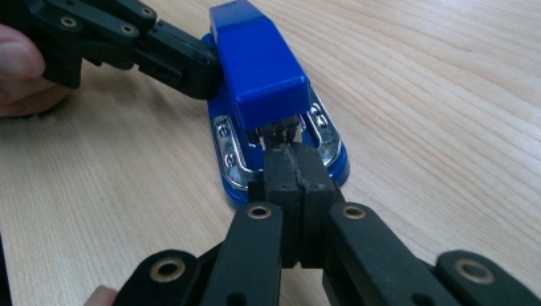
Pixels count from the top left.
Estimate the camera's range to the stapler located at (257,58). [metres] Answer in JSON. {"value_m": 0.095}
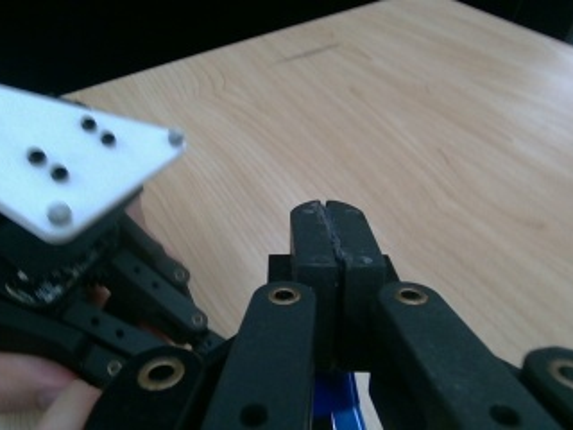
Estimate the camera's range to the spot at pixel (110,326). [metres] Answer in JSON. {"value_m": 0.147}
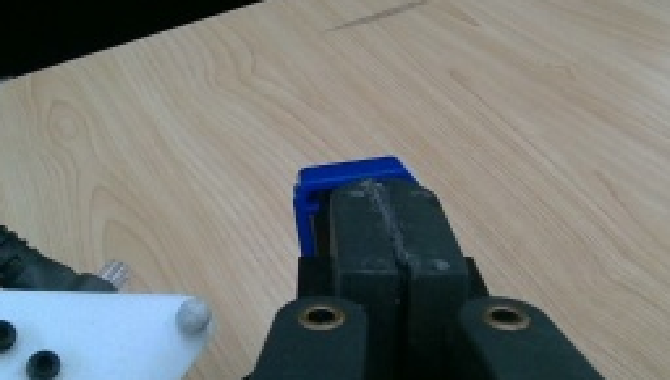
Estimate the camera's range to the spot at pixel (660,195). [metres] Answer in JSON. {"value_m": 0.278}
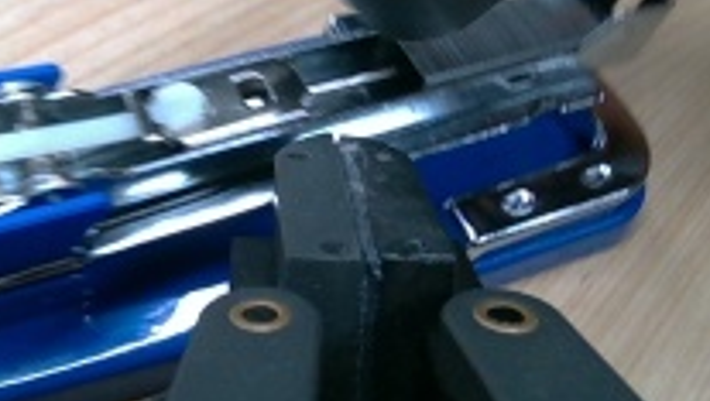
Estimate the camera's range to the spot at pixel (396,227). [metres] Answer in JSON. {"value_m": 0.072}
